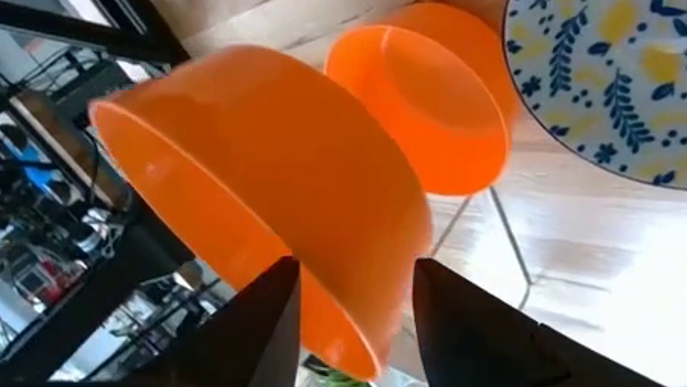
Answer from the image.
Query: distance camera the spot at pixel (x=419, y=70)
Result: 324 mm
Query: Give the depth of the spot at pixel (x=268, y=322) relative to the camera.
Result: 72 mm
Query: Which is the closer of the two, the spot at pixel (x=568, y=310) or the spot at pixel (x=73, y=147)?
Result: The spot at pixel (x=568, y=310)
Query: how far away is the spot at pixel (x=448, y=148) from the camera in this shot
Result: 336 mm
Query: How much greater is the camera distance to the spot at pixel (x=43, y=116) than to the spot at pixel (x=354, y=63)?
Result: 1144 mm
